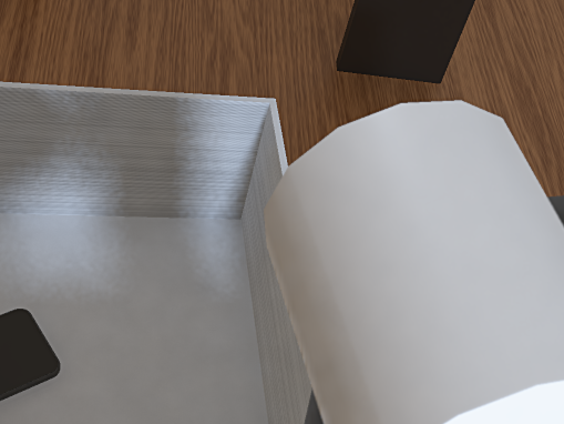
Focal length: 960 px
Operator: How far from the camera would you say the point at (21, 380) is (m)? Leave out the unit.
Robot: 0.8
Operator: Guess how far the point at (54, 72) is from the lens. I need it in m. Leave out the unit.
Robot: 2.4
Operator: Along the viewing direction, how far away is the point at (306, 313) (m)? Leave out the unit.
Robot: 0.3
